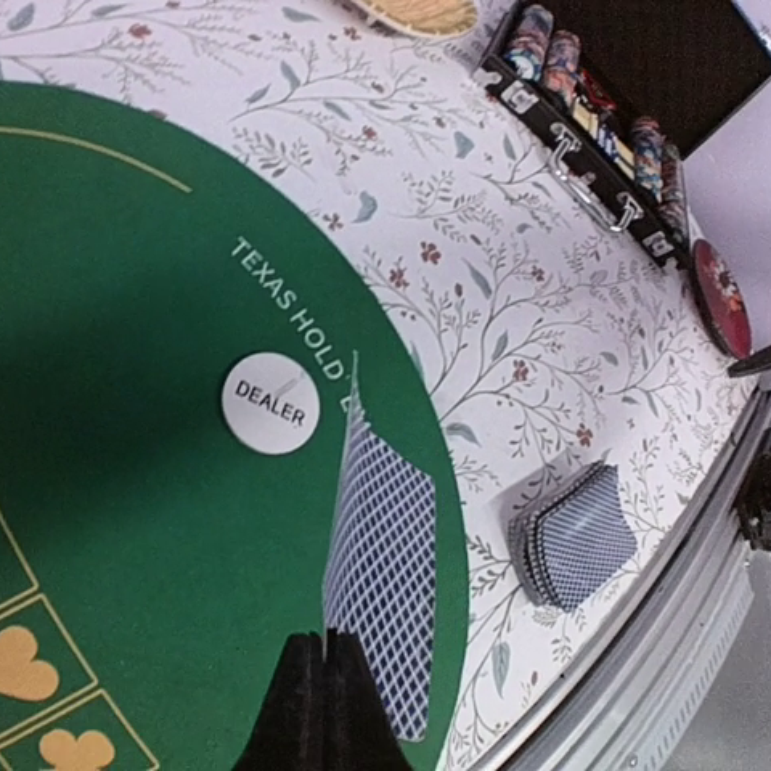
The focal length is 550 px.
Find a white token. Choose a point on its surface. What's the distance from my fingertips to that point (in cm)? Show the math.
Where the fingertips would meet: at (323, 654), depth: about 9.4 cm
White token: at (270, 397), depth: about 25.0 cm
Forward = object depth - fingertip depth = 25.0 - 9.4 = 15.6 cm
Right of the fingertips: about -2.4 cm
Down from the fingertips: about -4.3 cm
Straight-line distance = sqrt(forward^2 + right^2 + down^2) = sqrt(15.6^2 + (-2.4)^2 + (-4.3)^2) = 16.4 cm
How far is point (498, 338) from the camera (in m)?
0.339
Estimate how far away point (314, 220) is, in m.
0.298
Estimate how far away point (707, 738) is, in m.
0.349
